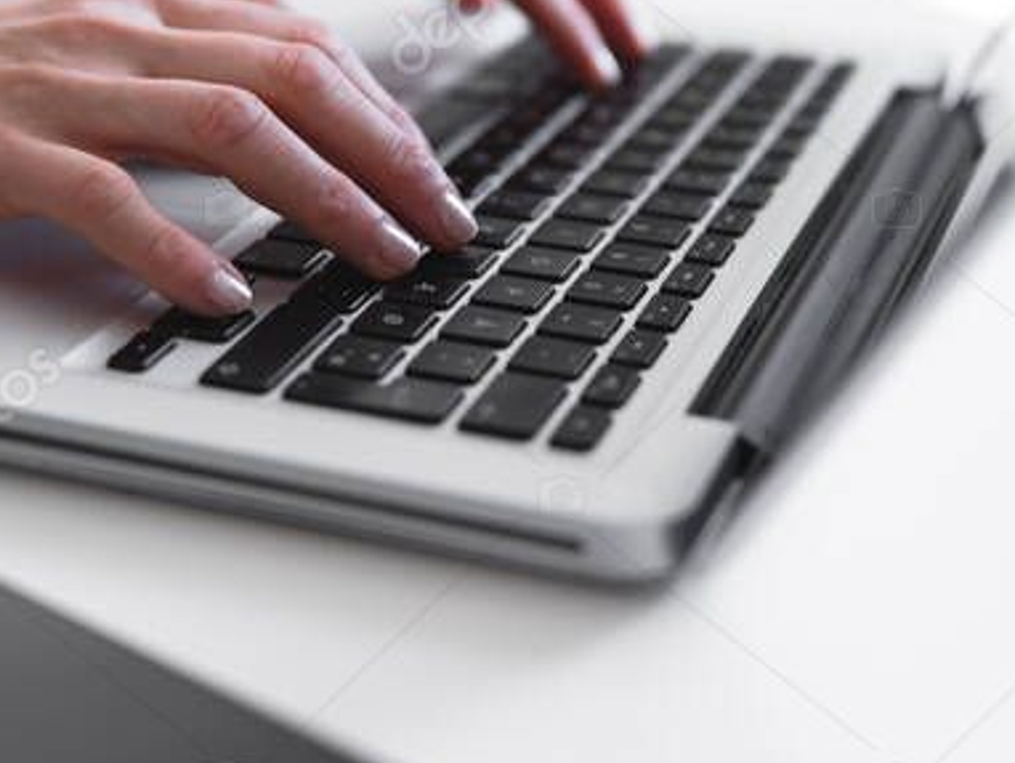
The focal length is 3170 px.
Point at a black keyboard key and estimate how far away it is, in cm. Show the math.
Position in the image: (375, 397)
Opposite edges: (290, 386), (453, 408)
Size in the image = sqrt((453 - 290)**2 + (408 - 386)**2) = 164 px
Physical size ~ 4.2 cm
Depth = focal length * physical size / size in the image = 3170 * 4.2 / 164 = 81.2 cm
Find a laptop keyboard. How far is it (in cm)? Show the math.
Position in the image: (535, 251)
Opposite edges: (115, 370), (846, 81)
Size in the image = sqrt((846 - 115)**2 + (370 - 81)**2) = 786 px
Physical size ~ 21.5 cm
Depth = focal length * physical size / size in the image = 3170 * 21.5 / 786 = 86.7 cm
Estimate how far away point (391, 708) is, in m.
0.750
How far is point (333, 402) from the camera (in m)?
0.806
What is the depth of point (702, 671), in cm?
76.2
